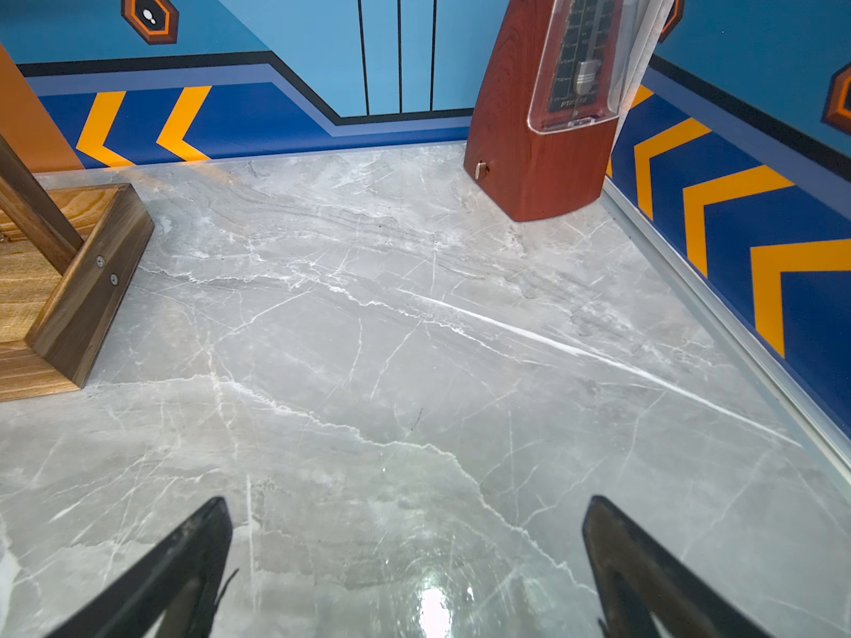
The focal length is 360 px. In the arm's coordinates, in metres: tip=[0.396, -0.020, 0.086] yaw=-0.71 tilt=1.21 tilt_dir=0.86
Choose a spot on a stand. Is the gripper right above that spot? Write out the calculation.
Stand: at (90, 297)
Going straight down, the gripper lands at: (409, 570)
Offset right in the image ≈ -0.199 m
Offset up in the image ≈ 0.129 m
Image right, in the arm's axes = (cos(yaw), sin(yaw)) = (cos(-0.71), sin(-0.71)) = (0.758, -0.652)
Image up, in the arm's axes = (-sin(yaw), cos(yaw)) = (0.652, 0.758)
Move = offset right * image right + offset up * image up = -0.199 * (0.758, -0.652) + 0.129 * (0.652, 0.758) = (-0.067, 0.228) m
New position = tip + move = (0.396, -0.020) + (-0.067, 0.228) = (0.329, 0.208) m
Distance to move = sqrt((-0.067)^2 + 0.228^2) = 0.238 m
Lined up (within 0.02 m)? 0.238 >= 0.02, so no
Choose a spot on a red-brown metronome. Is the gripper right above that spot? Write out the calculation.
Red-brown metronome: at (538, 138)
Going straight down, the gripper lands at: (409, 570)
Offset right in the image ≈ 0.095 m
Offset up in the image ≈ 0.237 m
Image right, in the arm's axes = (cos(yaw), sin(yaw)) = (cos(-0.71), sin(-0.71)) = (0.758, -0.652)
Image up, in the arm's axes = (-sin(yaw), cos(yaw)) = (0.652, 0.758)
Move = offset right * image right + offset up * image up = 0.095 * (0.758, -0.652) + 0.237 * (0.652, 0.758) = (0.227, 0.118) m
New position = tip + move = (0.396, -0.020) + (0.227, 0.118) = (0.623, 0.098) m
Distance to move = sqrt(0.227^2 + 0.118^2) = 0.256 m
Lined up (within 0.02 m)? 0.256 >= 0.02, so no
